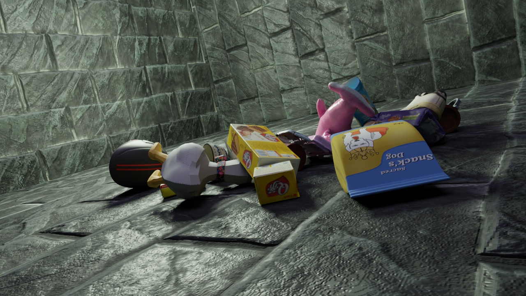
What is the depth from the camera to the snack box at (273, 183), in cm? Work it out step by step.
Opposite edges: (255, 186), (296, 178)
Real size parallel to the image plane: about 8.8 cm
Apparent size = sqrt((296 - 255)^2 + (186 - 178)^2) = 42 px
Focal length: about 380 px
Distance = focal length * real size / apparent size = 380 * 8.8 / 42 = 79.6 cm
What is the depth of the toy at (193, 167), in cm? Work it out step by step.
Opposite edges: (148, 179), (251, 178)
Real size parallel to the image plane: about 26.0 cm
Apparent size = sqrt((251 - 148)^2 + (179 - 178)^2) = 103 px
Distance = focal length * real size / apparent size = 380 * 26.0 / 103 = 95.9 cm
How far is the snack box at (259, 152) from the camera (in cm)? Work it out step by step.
Opposite edges: (230, 124), (296, 173)
Real size parallel to the image plane: about 21.0 cm
Apparent size = sqrt((296 - 230)^2 + (173 - 124)^2) = 82 px
Distance = focal length * real size / apparent size = 380 * 21.0 / 82 = 97.3 cm
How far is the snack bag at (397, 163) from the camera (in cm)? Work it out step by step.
Opposite edges: (334, 167), (430, 148)
Real size parallel to the image plane: about 17.7 cm
Apparent size = sqrt((430 - 334)^2 + (167 - 148)^2) = 98 px
Distance = focal length * real size / apparent size = 380 * 17.7 / 98 = 68.6 cm
